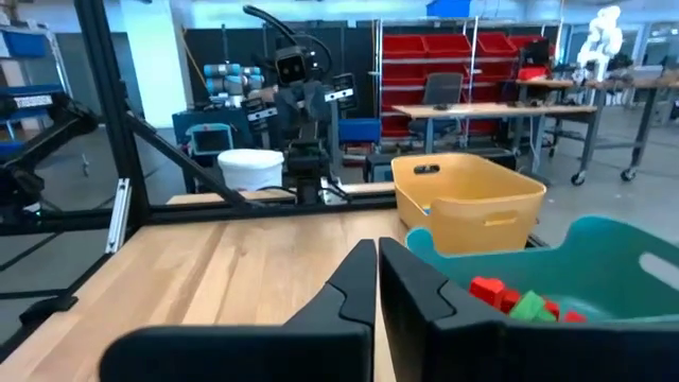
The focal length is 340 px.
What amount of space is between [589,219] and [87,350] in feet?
2.03

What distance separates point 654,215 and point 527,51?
1.92 m

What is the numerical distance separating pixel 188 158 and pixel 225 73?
1966 millimetres

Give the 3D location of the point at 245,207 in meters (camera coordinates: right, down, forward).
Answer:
(-0.211, 0.032, 0.750)

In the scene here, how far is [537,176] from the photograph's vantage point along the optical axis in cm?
317.3

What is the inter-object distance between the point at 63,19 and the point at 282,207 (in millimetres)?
4420

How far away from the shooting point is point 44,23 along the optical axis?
139.55 inches

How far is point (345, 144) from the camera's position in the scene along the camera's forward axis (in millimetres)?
3556

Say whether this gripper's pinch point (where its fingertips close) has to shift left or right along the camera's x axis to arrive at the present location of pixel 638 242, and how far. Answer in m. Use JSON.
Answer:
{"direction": "right", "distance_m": 0.320}

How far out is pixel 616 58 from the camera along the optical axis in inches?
115.04

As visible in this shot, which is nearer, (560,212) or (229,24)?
(560,212)

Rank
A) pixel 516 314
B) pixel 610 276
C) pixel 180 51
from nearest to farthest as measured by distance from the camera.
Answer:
1. pixel 516 314
2. pixel 610 276
3. pixel 180 51

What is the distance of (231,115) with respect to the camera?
8.037ft

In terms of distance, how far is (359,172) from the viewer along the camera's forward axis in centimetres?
329.1

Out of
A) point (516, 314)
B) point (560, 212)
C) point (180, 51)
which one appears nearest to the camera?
point (516, 314)

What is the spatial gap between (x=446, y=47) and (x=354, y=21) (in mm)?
978

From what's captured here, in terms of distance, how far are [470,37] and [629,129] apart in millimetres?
1933

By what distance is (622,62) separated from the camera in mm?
2937

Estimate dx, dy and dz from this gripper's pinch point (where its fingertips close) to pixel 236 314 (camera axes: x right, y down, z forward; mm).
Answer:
(-151, 141, 344)

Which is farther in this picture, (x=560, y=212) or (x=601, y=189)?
(x=601, y=189)

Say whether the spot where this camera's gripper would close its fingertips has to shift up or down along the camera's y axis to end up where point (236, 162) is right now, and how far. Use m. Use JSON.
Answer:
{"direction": "up", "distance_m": 0.201}

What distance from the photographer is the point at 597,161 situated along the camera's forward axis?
11.591 feet

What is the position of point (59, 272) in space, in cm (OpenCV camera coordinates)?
(-172.9, 48.4, 209.2)

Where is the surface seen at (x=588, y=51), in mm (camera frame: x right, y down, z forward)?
(2039, -1176, 2858)

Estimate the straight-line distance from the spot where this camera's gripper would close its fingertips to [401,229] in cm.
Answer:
57.6

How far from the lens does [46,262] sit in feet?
7.21
